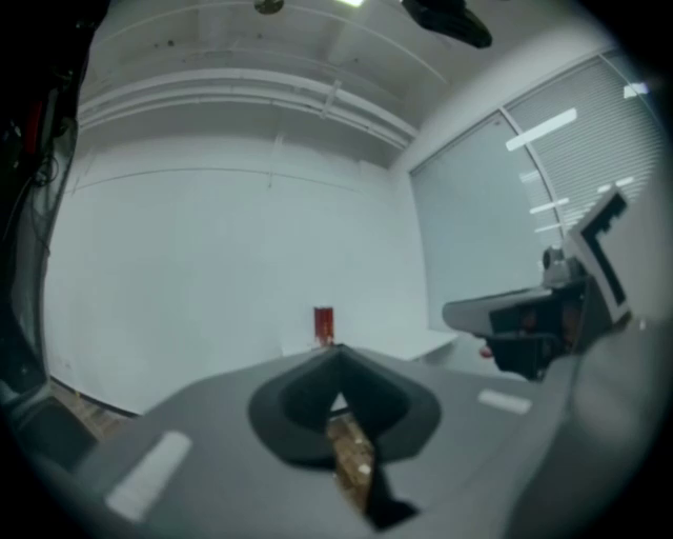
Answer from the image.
**Question:** Out of the spot at pixel 365,145 and the spot at pixel 221,260, which one is the farther away?
**Answer:** The spot at pixel 365,145.

**Question:** How much larger is the depth of the spot at pixel 402,138 than that of the spot at pixel 450,334? A rough figure will do.
**Answer:** About 0.41 metres.

**Question:** What is the depth value of the spot at pixel 243,138? A rough figure will do.
**Answer:** About 1.15 metres.

**Question:** The spot at pixel 215,326 — depth? A rough figure will do.
**Answer:** About 0.88 metres.

**Question:** Where along the depth axis is the spot at pixel 315,333, counting from the camera? A rough figure will do.
**Answer:** About 1.10 metres.

